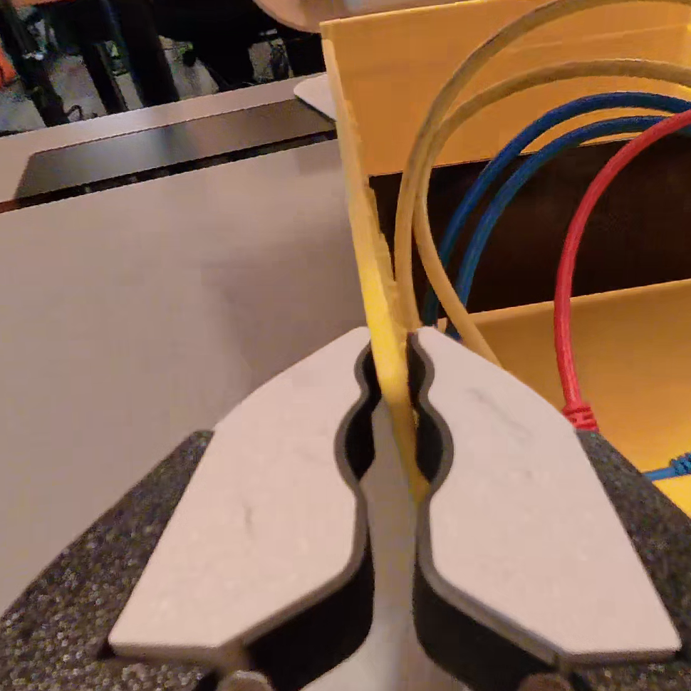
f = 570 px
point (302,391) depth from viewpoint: 10.4 cm
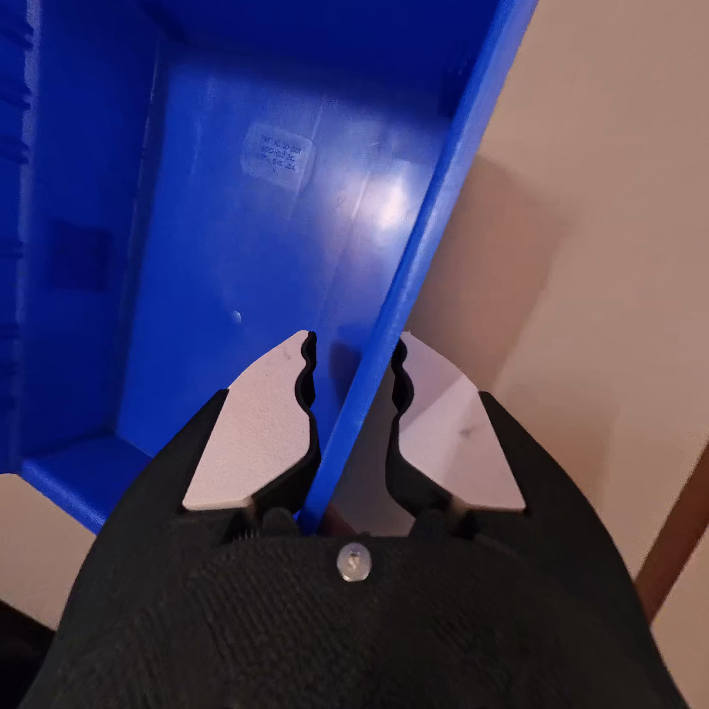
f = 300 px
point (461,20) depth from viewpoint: 9.7 cm
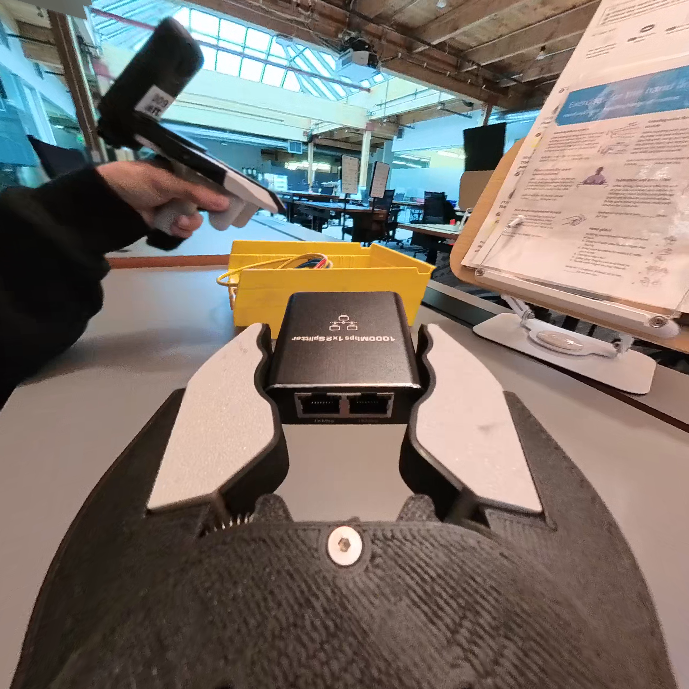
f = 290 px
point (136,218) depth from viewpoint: 29.8 cm
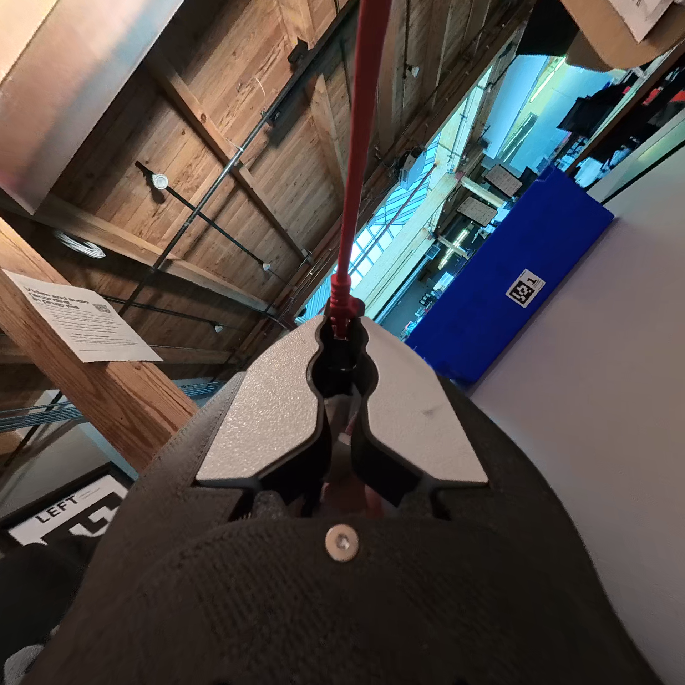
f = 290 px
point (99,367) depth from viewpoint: 84.7 cm
